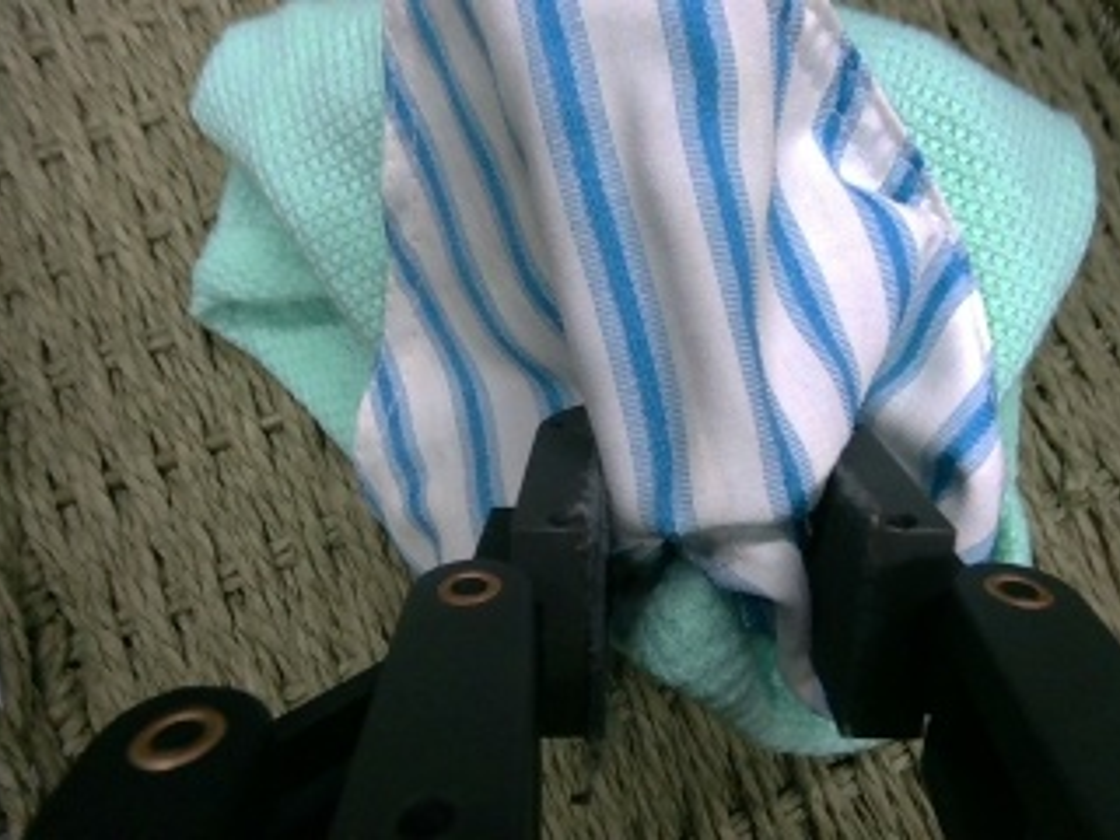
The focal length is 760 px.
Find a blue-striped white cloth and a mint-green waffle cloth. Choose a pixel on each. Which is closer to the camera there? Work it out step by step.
Blue-striped white cloth: pixel (677, 253), depth ≈ 7.9 cm
Mint-green waffle cloth: pixel (288, 106), depth ≈ 11.3 cm
Comparison: 7.9 < 11.3
Answer: blue-striped white cloth
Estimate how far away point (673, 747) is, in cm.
13.9
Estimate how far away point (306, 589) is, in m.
0.145
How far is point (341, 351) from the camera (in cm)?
13.7
